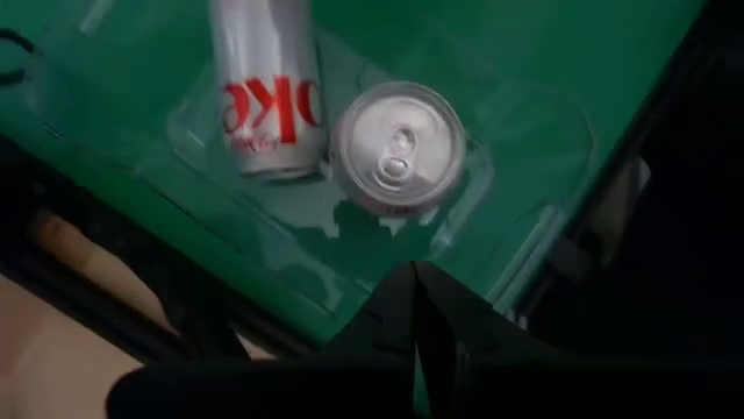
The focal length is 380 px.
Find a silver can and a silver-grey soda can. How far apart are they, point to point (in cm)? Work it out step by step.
Silver can: at (262, 29), depth ~ 22.7 cm
Silver-grey soda can: at (399, 146), depth ~ 17.0 cm
Difference across the image ~ 11.3 cm
Depth difference = 22.7 - 17.0 = 5.7 cm
Straight-line distance = sqrt(difference across the image**2 + depth difference**2) = sqrt(11.3**2 + 5.7**2) = 12.7 cm
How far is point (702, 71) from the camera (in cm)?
32.1
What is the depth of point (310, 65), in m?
0.24
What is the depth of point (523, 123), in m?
0.31
